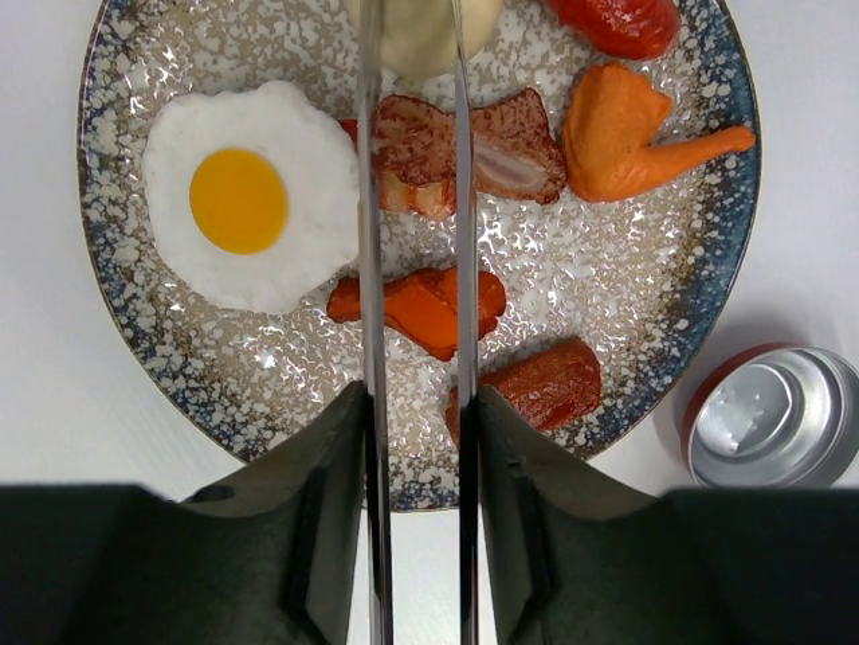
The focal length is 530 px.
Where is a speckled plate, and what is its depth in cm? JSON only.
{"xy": [161, 363], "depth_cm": 22.3}
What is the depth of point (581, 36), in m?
0.202
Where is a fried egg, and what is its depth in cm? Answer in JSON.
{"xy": [248, 196], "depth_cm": 19.6}
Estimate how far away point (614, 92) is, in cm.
19.6
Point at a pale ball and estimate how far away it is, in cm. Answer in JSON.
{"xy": [416, 32], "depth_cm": 17.5}
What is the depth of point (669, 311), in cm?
23.8
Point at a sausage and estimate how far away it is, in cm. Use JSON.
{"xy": [550, 383], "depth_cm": 23.0}
